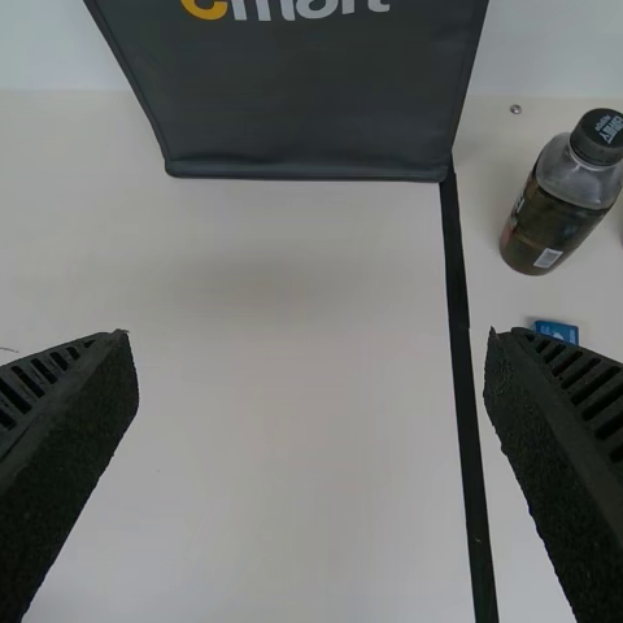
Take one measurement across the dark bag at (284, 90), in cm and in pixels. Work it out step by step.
Actual size ~ 28.9 cm
Edges: (135, 90), (465, 90)
Apparent size = 465 - 135 = 330 px
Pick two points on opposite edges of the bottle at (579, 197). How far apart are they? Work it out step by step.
Actual size ~ 6.6 cm
Edges: (530, 173), (607, 211)
Apparent size = sqrt((607 - 530)**2 + (211 - 173)**2) = 86 px
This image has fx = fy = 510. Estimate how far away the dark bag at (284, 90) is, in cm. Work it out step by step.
Depth = focal length * actual size / apparent size = 510 * 28.9 / 330 = 44.7 cm
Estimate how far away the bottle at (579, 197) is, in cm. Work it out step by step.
Depth = focal length * actual size / apparent size = 510 * 6.6 / 86 = 39.1 cm
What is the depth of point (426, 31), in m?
0.39
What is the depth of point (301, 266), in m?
0.50
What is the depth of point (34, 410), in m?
0.08
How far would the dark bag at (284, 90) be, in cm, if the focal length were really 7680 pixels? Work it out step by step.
Depth = focal length * actual size / apparent size = 7680 * 28.9 / 330 = 672.6 cm
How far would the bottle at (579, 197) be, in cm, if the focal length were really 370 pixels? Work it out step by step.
Depth = focal length * actual size / apparent size = 370 * 6.6 / 86 = 28.4 cm
